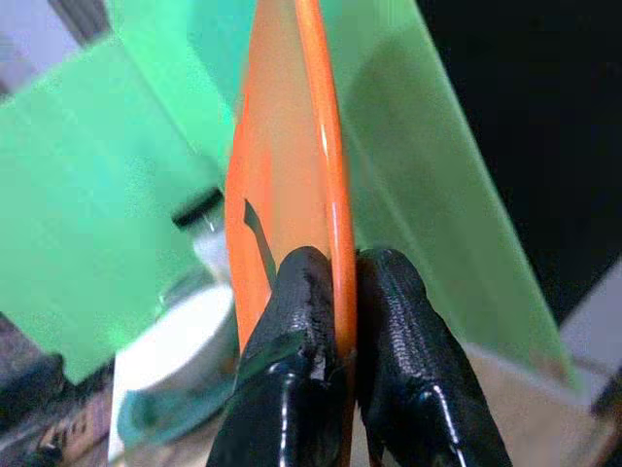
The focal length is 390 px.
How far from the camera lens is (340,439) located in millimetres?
62

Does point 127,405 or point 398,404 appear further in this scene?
point 127,405

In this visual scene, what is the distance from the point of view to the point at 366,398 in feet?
0.215

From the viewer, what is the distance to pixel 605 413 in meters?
0.220

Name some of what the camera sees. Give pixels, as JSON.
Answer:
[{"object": "plate", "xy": [293, 195]}]

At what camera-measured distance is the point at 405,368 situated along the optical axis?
59mm

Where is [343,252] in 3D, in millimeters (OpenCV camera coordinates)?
(6, 4, 70)

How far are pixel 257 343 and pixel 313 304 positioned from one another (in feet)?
0.037

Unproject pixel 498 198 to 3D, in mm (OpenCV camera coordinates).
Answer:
(89, -15, 184)

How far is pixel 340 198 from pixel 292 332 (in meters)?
0.025

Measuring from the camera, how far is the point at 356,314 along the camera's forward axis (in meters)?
0.070

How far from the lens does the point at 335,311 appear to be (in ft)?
0.225

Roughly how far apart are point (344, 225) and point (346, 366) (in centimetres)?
2.4

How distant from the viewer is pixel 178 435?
16.25 inches

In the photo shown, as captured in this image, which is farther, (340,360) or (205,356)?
(205,356)

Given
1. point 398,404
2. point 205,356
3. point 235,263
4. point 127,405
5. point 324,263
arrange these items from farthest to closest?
point 127,405, point 205,356, point 235,263, point 324,263, point 398,404

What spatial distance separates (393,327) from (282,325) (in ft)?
0.060

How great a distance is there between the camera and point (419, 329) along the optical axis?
2.49 inches
